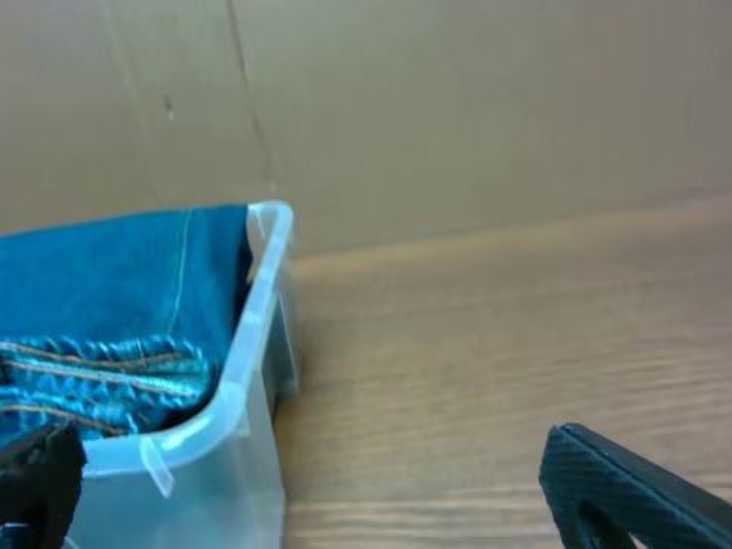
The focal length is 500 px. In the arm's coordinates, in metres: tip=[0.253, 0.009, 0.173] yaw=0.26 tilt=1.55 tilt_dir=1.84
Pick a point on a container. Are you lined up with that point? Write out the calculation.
Container: at (182, 485)
Where the gripper would land if lowered straight down: below the image
Error right in the image ≈ -0.077 m
Error up in the image ≈ 0.083 m
Image right, in the arm's axes = (cos(yaw), sin(yaw)) = (cos(0.26), sin(0.26)) = (0.966, 0.257)
Image up, in the arm's axes = (-sin(yaw), cos(yaw)) = (-0.257, 0.966)
Move = error right × image right + error up × image up = -0.077 × (0.966, 0.257) + 0.083 × (-0.257, 0.966) = (-0.096, 0.060) m
Target = tip + move = (0.253, 0.009) + (-0.096, 0.060) = (0.157, 0.069) m
Distance to move = √((-0.096)² + 0.060²) = 0.113 m
Lined up (within 0.02 m)? 0.113 ≥ 0.02, so no
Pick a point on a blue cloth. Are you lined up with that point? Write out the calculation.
Blue cloth: at (63, 322)
Where the gripper would land if lowered straight down: below the image
Error right in the image ≈ -0.185 m
Error up in the image ≈ 0.211 m
Image right, in the arm's axes = (cos(yaw), sin(yaw)) = (cos(0.26), sin(0.26)) = (0.966, 0.257)
Image up, in the arm's axes = (-sin(yaw), cos(yaw)) = (-0.257, 0.966)
Move = error right × image right + error up × image up = -0.185 × (0.966, 0.257) + 0.211 × (-0.257, 0.966) = (-0.233, 0.156) m
Target = tip + move = (0.253, 0.009) + (-0.233, 0.156) = (0.020, 0.165) m
Distance to move = √((-0.233)² + 0.156²) = 0.280 m
Lined up (within 0.02 m)? 0.280 ≥ 0.02, so no
